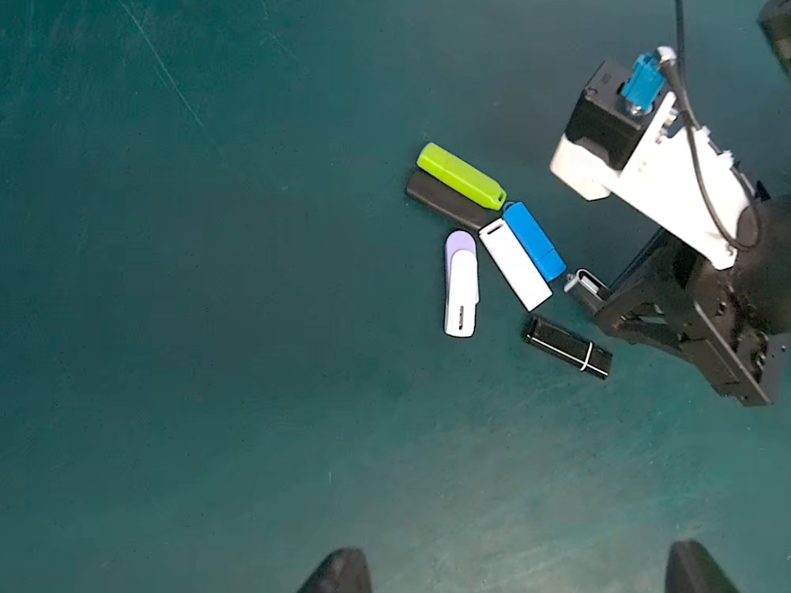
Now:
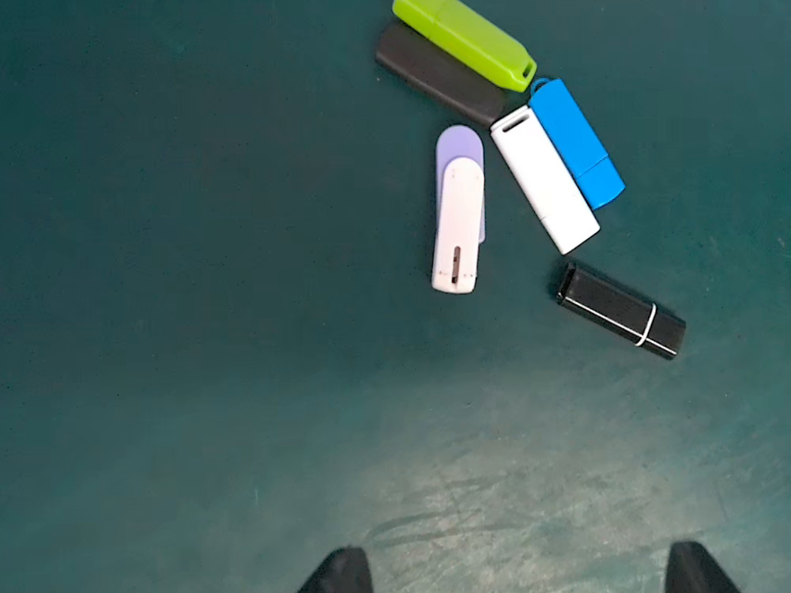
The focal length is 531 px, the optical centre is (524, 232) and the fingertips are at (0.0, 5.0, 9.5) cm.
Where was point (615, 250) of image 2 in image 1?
[563, 307]
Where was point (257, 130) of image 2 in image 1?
[330, 237]
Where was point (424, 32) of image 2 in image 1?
[437, 175]
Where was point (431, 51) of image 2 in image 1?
[441, 187]
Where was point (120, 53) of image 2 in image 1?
[247, 191]
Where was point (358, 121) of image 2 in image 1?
[394, 230]
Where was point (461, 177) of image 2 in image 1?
[462, 262]
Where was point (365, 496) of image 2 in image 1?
[401, 478]
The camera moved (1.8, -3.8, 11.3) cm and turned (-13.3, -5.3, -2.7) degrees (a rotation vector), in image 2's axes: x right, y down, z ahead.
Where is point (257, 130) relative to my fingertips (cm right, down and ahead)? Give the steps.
In image 1: (330, 237)
Lens distortion: small
With the camera's turn undone = (330, 237) rotated by (13.3, 5.3, 2.7) degrees = (383, 105)
Parallax in x = 383 − 257 = 126 px
Pixels from centre = 383 − 524 = -141 px
Depth = (focal length × move right − pixels from centre × move ahead) ÷ parallax = (531 × 1.8 − (-141) × 11.3) ÷ 126 = (955.8 − (-1593.3)) ÷ 126 = 2549.1 ÷ 126 = 20.2 cm
Right of the camera ≈ -10.2 cm
Down from the camera ≈ -3.6 cm
From the fingertips = (right, down, depth) − fingertips = (-10.2, -3.6, 20.2) − (0.0, 5.0, 9.5) = (-10.2, -8.6, 10.7) cm
Would closing now pinch that exact spot? no
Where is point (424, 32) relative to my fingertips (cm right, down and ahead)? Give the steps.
In image 1: (437, 175)
Lens distortion: small
With the camera's turn undone = (437, 175) rotated by (13.3, 5.3, 2.7) degrees = (490, 43)
Parallax in x = 490 − 424 = 66 px
Pixels from centre = 490 − 524 = -34 px
Depth = (focal length × move right − pixels from centre × move ahead) ÷ parallax = (531 × 1.8 − (-34) × 11.3) ÷ 66 = (955.8 − (-384.2)) ÷ 66 = 1340 ÷ 66 = 20.3 cm
Right of the camera ≈ -3.8 cm
Down from the camera ≈ -7.2 cm
From the fingertips = (right, down, depth) − fingertips = (-3.8, -7.2, 20.3) − (0.0, 5.0, 9.5) = (-3.8, -12.2, 10.8) cm
Would closing now pinch that exact spot? no
